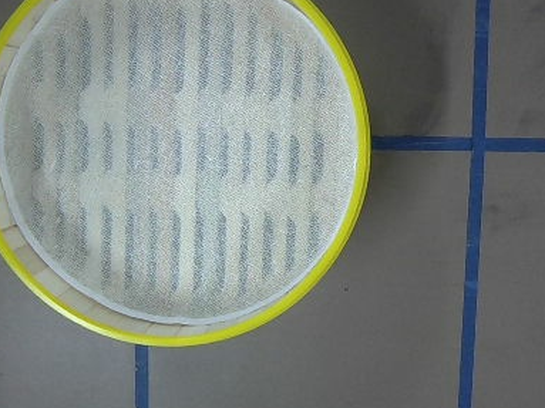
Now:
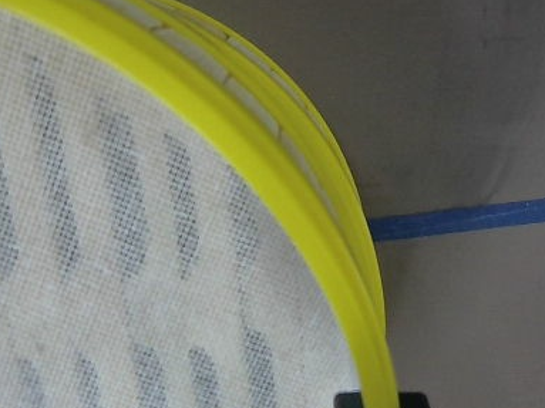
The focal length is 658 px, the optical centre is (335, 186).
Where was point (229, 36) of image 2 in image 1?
hidden
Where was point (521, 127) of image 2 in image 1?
[447, 95]
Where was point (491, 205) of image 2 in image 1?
[428, 137]
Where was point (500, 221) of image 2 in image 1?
[432, 146]
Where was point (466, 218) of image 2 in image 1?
[413, 142]
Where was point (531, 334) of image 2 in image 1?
[447, 218]
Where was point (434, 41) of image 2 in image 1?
[403, 44]
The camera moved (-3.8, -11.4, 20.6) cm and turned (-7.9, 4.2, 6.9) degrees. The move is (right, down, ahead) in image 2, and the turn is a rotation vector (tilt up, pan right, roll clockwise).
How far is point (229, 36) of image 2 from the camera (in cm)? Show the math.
Same point in image 1: hidden, so can't triangulate
Estimated depth ≈ 22.7 cm
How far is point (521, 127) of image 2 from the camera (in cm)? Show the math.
Same point in image 1: (447, 95)
Lens distortion: small
With the camera's turn undone = (447, 95) rotated by (7.9, -4.2, -6.9) degrees = (383, -9)
Disparity in x = 383 - 521 = -138 px
Pixels from centre = 383 - 335 = 48 px
Depth = (focal length × move right - pixels from centre × move ahead) / disparity = (658 × (-3.8) - 48 × 20.6) / (-138) = (-2500.4 - 988.8) / (-138) = -3489.2 / (-138) = 25.3 cm
